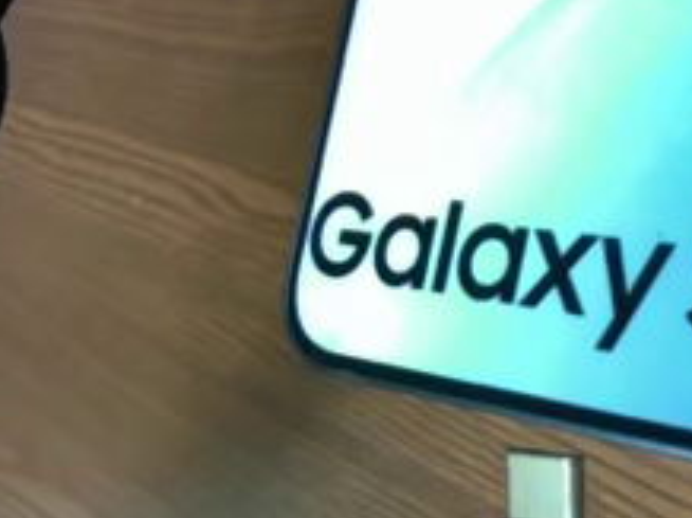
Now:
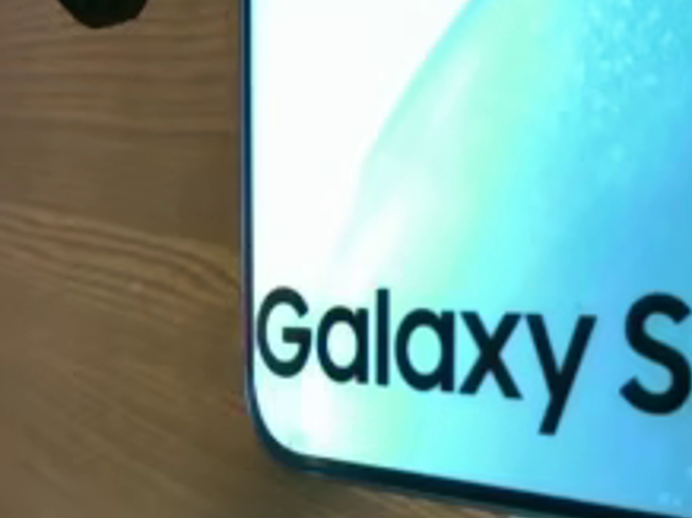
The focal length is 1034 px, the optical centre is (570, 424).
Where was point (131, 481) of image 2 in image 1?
[110, 396]
